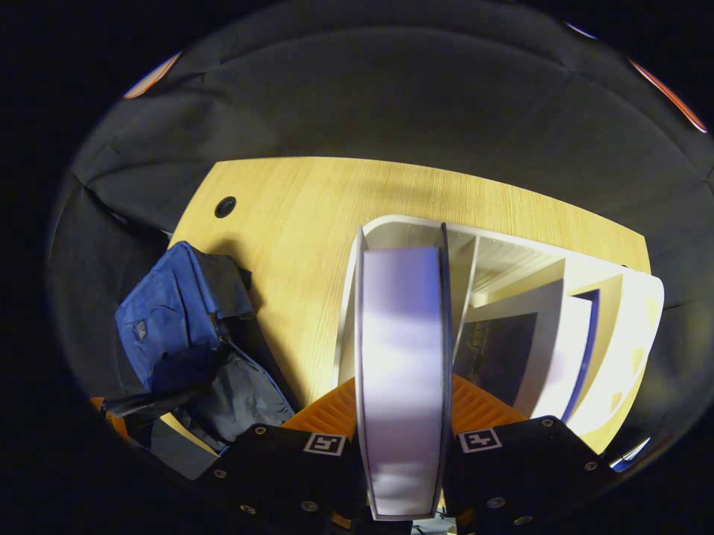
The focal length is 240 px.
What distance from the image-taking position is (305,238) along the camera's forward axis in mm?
386

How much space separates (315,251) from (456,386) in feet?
1.03

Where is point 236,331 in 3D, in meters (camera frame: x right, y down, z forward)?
(-0.177, 0.101, 0.300)

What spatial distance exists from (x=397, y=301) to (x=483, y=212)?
0.34 metres

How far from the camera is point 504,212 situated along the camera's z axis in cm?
35.4

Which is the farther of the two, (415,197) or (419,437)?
(415,197)

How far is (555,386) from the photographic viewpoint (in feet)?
0.26

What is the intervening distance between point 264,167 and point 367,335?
1.590ft

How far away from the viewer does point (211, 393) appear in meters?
0.29

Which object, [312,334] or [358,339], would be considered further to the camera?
[312,334]

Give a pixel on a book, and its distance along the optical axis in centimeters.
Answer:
(402,357), 9.9 centimeters

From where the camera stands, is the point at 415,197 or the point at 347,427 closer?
the point at 347,427

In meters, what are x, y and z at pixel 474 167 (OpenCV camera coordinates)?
(0.192, -0.197, 0.338)

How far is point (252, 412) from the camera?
0.29 metres

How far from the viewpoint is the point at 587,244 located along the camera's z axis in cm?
31.0

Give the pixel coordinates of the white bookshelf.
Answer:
(631, 327)

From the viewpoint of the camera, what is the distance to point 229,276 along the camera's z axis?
328 mm

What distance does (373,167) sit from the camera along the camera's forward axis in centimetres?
41.2

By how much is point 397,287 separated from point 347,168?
38.2cm
